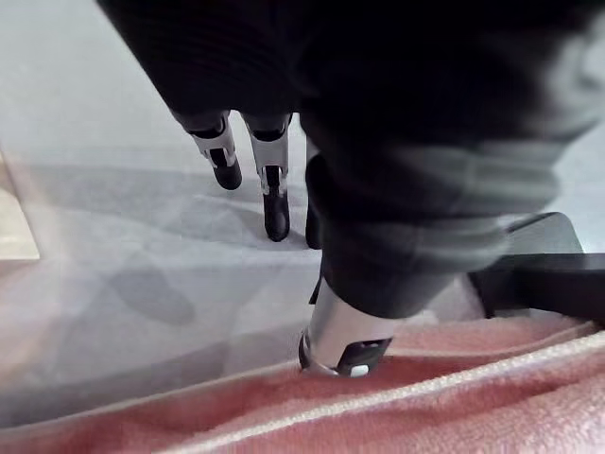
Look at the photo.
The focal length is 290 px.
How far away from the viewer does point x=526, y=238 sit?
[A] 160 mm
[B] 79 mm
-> A
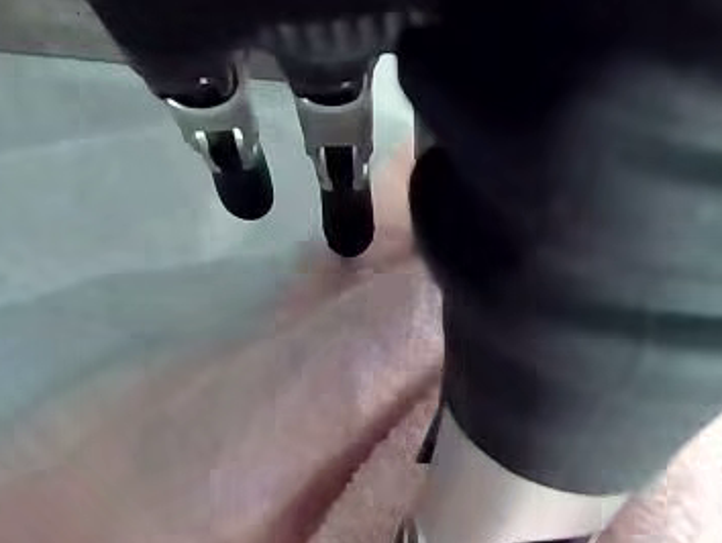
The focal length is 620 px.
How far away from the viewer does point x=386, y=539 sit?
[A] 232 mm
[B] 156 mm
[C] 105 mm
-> C
